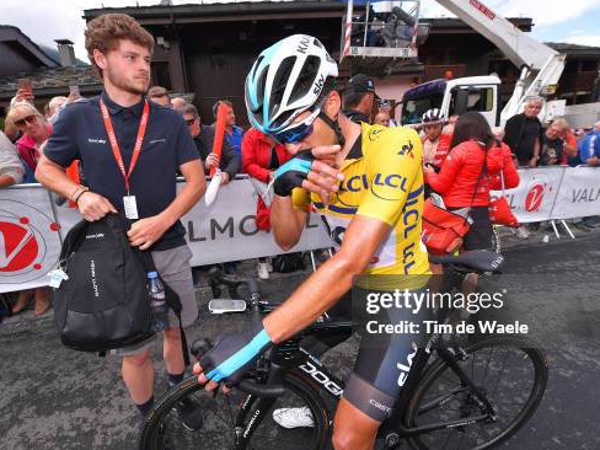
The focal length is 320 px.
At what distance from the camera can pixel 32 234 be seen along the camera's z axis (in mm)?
3724

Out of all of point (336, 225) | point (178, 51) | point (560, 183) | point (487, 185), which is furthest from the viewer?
point (178, 51)

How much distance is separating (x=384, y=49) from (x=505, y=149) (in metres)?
10.2

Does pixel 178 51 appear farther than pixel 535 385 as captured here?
Yes

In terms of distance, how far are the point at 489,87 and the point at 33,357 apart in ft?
41.4

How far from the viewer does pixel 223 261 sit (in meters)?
4.67

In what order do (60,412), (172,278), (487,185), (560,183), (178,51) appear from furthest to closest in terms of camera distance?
1. (178,51)
2. (560,183)
3. (487,185)
4. (60,412)
5. (172,278)

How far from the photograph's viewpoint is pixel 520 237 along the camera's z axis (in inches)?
256

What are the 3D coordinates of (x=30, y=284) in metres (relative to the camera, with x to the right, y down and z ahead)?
(-3.34, 0.74, 3.81)

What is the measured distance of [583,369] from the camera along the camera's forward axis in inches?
122

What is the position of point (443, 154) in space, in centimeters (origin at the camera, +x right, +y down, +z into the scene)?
(224, -111, 522)

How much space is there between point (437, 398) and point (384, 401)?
0.81 metres

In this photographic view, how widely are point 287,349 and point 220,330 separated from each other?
213 cm

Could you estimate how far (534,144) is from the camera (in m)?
6.52

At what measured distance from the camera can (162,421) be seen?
5.54 ft

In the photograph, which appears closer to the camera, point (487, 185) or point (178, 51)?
point (487, 185)

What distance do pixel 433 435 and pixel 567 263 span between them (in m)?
4.52

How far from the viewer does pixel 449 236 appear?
11.1 ft

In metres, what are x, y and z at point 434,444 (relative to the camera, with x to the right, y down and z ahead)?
(0.95, 1.56, 2.33)

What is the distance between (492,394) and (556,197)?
5528 mm

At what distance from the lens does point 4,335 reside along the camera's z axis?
3.50 metres

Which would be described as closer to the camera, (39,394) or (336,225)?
(336,225)

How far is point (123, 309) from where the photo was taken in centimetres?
167
